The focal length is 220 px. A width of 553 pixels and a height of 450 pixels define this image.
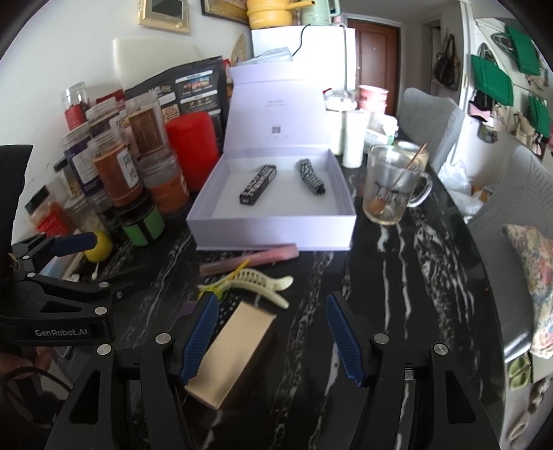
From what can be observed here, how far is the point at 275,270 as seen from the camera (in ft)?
0.888

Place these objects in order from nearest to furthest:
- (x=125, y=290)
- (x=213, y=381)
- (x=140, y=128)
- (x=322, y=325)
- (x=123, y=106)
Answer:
(x=125, y=290)
(x=213, y=381)
(x=322, y=325)
(x=140, y=128)
(x=123, y=106)

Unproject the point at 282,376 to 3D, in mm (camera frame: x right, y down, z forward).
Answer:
(7, 146, 172)

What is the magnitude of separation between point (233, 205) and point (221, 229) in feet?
0.343

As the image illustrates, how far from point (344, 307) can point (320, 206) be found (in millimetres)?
269

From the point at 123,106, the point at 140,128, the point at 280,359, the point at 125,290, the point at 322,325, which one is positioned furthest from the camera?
the point at 123,106

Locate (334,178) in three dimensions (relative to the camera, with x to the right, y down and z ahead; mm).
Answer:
(103, -84, 370)

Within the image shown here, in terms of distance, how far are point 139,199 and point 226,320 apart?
223 mm

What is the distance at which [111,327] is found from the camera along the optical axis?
7.4 centimetres

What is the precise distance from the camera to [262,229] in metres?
0.270

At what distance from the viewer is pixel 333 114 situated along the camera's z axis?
0.433 meters

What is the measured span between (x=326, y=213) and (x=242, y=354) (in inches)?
9.84

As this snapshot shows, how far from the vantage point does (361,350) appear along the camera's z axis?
68 millimetres

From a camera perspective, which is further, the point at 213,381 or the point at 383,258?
the point at 383,258

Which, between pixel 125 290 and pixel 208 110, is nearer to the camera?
pixel 125 290

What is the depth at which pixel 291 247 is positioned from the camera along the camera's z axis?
27.9cm

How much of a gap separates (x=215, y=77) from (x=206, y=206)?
1.018 feet

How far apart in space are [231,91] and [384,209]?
49.2cm

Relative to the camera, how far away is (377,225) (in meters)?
0.320

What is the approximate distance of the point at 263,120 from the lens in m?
0.432

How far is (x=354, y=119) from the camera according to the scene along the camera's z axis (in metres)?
0.387

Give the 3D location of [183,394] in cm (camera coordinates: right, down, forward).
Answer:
(-9.4, 17.0, 15.4)

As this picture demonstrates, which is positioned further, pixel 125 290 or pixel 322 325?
pixel 322 325
